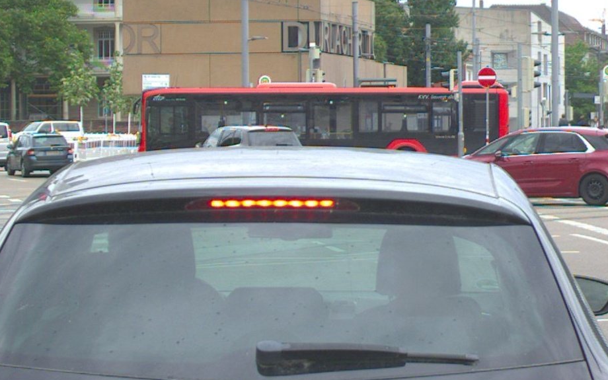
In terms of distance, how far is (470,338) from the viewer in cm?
436

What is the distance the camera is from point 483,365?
4532 mm

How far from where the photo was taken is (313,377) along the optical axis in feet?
14.1

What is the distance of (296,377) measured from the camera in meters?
4.32

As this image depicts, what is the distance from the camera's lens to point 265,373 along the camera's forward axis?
425 cm

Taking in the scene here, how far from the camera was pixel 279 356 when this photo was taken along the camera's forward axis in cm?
435
